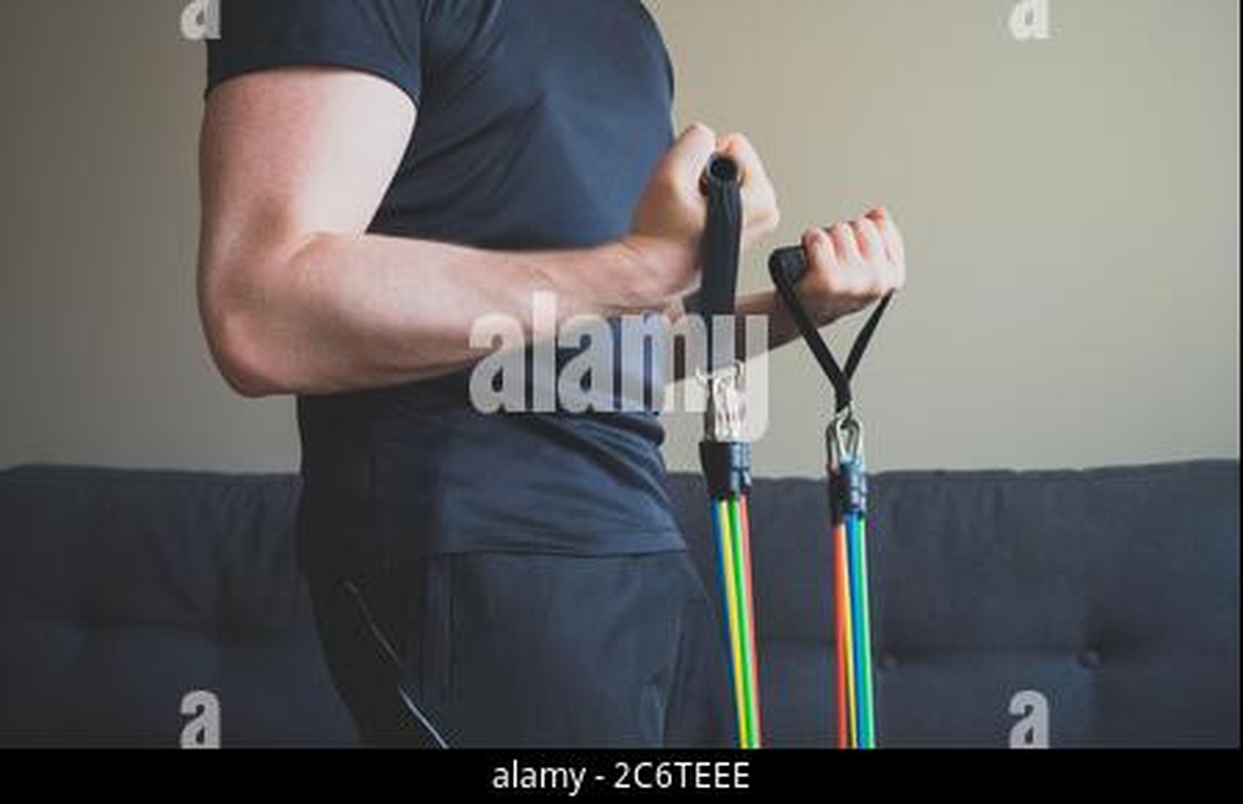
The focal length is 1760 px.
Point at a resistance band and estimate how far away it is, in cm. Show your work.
Location: (727, 443)
Edge pixels: (716, 161), (744, 747)
Size in the image = sqrt((744 - 716)^2 + (747 - 161)^2) = 587 px
True size: about 35.7 cm
Depth = focal length * true size / size in the image = 1760 * 35.7 / 587 = 107.0 cm
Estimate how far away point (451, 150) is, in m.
1.153
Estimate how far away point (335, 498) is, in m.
1.158
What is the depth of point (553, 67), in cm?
121.8
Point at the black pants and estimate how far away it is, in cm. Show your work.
Location: (528, 653)
Edge pixels: (324, 642), (727, 670)
Size in the image = sqrt((727 - 324)^2 + (670 - 642)^2) = 404 px
True size: about 26.5 cm
Depth = focal length * true size / size in the image = 1760 * 26.5 / 404 = 115.4 cm
